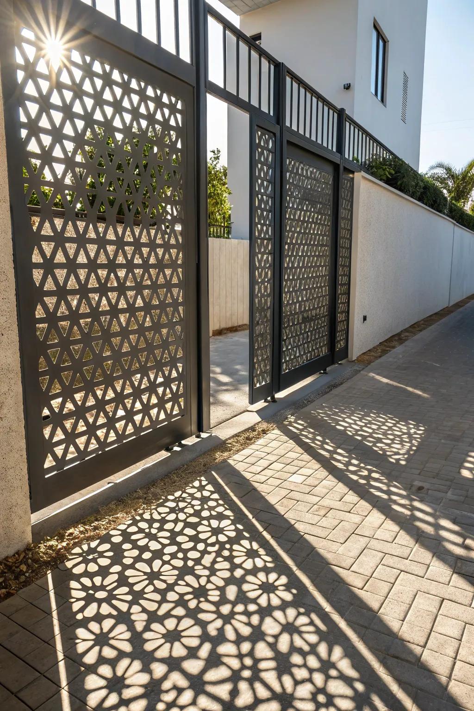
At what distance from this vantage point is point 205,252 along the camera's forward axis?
4.15 meters

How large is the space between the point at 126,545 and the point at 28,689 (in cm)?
96

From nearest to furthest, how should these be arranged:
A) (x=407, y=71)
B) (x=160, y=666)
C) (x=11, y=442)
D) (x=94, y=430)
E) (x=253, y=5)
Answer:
(x=160, y=666) → (x=11, y=442) → (x=94, y=430) → (x=253, y=5) → (x=407, y=71)

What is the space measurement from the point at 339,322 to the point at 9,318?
559 centimetres

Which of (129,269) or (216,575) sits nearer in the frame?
(216,575)

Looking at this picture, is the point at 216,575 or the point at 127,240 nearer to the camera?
the point at 216,575

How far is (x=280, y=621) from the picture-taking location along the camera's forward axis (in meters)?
2.22

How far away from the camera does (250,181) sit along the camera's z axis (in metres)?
4.78

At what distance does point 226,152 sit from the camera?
14.1 m

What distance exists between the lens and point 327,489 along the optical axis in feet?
11.6

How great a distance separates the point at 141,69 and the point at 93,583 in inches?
120

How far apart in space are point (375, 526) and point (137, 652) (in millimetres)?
1585

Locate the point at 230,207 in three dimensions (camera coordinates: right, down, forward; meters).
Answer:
(-0.15, -3.39, 11.98)

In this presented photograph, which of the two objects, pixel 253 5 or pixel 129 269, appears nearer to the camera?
pixel 129 269

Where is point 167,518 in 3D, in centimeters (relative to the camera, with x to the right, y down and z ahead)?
(-41, 97, 311)

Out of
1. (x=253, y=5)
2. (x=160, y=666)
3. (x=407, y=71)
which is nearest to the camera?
(x=160, y=666)

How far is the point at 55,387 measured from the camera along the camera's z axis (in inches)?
174

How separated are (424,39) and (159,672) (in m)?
19.4

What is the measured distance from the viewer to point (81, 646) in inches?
81.7

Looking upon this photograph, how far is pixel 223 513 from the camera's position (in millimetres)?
3172

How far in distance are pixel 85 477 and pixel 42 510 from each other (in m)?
0.31

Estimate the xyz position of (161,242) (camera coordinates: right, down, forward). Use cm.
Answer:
(-54, -81, 373)

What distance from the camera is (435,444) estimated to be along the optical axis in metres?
4.39
